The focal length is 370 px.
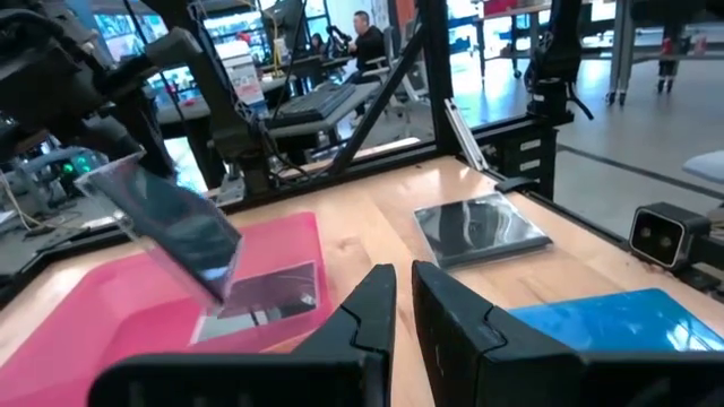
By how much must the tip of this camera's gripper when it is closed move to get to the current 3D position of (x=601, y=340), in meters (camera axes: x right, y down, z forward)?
(0.146, 0.069, 0.130)

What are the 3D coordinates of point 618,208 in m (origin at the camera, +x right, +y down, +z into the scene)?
(1.343, 0.003, 1.926)

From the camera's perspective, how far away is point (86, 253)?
23.85 inches

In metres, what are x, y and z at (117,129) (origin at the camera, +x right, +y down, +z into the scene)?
(-0.200, -0.063, 0.292)

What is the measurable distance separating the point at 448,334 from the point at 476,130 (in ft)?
2.40

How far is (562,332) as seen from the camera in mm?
252

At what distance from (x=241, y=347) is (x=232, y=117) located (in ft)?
1.35

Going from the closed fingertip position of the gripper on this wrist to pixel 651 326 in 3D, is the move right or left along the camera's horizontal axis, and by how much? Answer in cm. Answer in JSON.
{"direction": "right", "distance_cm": 18.1}

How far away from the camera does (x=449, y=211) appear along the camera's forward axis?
48.1 centimetres

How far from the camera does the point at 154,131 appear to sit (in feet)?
1.01

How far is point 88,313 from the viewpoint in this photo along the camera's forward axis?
0.38 meters

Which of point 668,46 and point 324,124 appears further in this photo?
point 668,46

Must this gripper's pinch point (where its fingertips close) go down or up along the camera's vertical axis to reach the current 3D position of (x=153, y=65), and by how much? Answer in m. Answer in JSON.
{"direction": "up", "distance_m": 0.130}

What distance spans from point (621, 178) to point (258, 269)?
97.33 inches

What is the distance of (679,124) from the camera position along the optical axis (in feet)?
9.18

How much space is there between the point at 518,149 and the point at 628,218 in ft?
4.92

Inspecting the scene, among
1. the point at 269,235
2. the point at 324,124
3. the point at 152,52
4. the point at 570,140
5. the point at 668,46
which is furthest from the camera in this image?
the point at 668,46

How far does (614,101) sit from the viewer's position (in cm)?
368.0

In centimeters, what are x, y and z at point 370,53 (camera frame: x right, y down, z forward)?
(5.5, -160.0, 378.6)

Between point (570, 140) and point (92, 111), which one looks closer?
point (92, 111)

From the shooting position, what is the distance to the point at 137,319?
41.2 cm

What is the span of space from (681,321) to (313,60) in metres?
3.58

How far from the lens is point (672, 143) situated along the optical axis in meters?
2.54

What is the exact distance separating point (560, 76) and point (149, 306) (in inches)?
30.84

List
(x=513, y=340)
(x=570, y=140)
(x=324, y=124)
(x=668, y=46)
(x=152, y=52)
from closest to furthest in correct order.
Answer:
(x=513, y=340) → (x=152, y=52) → (x=324, y=124) → (x=570, y=140) → (x=668, y=46)

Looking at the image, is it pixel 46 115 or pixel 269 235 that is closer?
pixel 46 115

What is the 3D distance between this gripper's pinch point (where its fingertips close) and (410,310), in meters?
0.26
